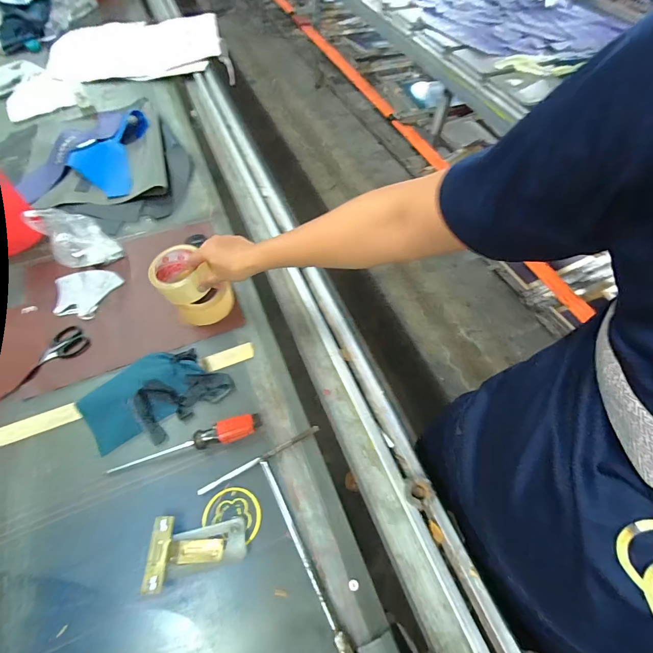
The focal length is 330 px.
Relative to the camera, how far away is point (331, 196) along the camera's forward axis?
6.629ft

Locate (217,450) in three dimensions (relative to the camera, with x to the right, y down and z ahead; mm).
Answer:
(-173, 197, 527)

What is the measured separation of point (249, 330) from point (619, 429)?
21.75 inches

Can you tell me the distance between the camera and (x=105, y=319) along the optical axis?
64.6 cm

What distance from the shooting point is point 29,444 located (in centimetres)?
52.1

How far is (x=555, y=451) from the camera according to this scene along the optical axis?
269 millimetres

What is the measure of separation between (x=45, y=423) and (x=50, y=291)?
29.0 cm

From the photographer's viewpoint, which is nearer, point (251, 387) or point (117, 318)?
point (251, 387)

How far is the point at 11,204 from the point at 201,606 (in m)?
0.889

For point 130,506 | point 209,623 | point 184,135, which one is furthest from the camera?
point 184,135

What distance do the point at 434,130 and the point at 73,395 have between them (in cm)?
178.4

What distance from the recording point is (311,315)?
0.640m

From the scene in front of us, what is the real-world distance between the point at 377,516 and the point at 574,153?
495 millimetres

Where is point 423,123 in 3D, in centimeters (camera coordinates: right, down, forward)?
(46.8, -98.4, 160.9)

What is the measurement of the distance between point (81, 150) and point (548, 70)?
5.106 feet

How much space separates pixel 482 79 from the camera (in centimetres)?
116.1

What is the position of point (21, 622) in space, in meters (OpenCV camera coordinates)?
(-0.379, 0.367, 0.412)

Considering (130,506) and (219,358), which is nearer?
(130,506)

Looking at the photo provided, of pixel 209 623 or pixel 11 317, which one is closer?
pixel 209 623

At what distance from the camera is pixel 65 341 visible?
0.611 m

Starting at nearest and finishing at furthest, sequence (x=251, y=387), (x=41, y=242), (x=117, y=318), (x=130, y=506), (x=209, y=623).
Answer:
(x=209, y=623) → (x=130, y=506) → (x=251, y=387) → (x=117, y=318) → (x=41, y=242)

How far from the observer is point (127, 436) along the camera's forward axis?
53.0 centimetres

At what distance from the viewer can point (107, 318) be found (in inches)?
25.51
